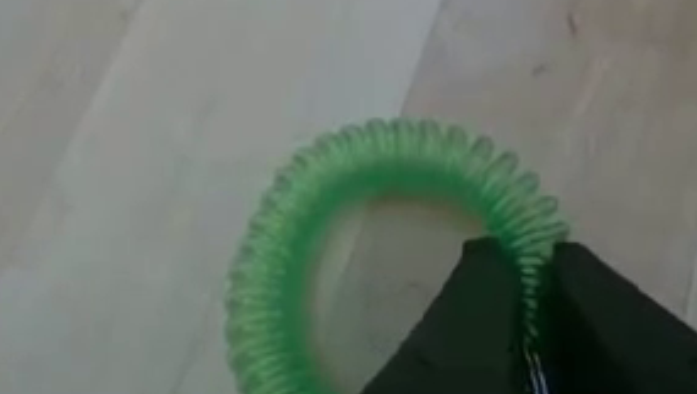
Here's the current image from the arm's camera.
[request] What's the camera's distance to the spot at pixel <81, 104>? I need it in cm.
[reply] 10.1 cm.
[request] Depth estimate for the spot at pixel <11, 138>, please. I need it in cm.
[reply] 10.2 cm.
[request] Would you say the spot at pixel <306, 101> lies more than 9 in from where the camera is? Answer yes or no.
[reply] No.
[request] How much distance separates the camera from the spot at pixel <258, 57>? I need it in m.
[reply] 0.100 m.
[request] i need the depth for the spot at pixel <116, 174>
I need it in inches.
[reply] 3.9 in.
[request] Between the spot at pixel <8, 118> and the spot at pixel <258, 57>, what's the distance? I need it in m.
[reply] 0.031 m.
